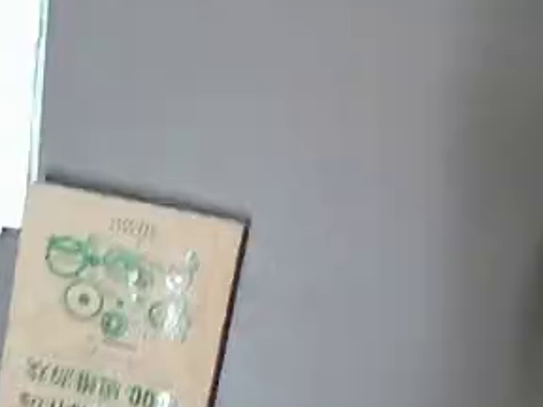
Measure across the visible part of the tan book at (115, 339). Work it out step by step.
Actual size ≈ 17.1 cm
Edges: (8, 319), (218, 359)
Size in pixels = sqrt((218 - 8)^2 + (359 - 319)^2) = 214 px
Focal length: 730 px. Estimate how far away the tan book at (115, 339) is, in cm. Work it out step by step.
Depth = focal length * actual size / size in pixels = 730 * 17.1 / 214 = 58.3 cm
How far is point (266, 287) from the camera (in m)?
0.588
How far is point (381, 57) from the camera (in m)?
0.564
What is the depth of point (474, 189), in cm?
57.6
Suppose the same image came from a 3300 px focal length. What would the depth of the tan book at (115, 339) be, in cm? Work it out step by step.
Depth = focal length * actual size / size in pixels = 3300 * 17.1 / 214 = 263.7 cm
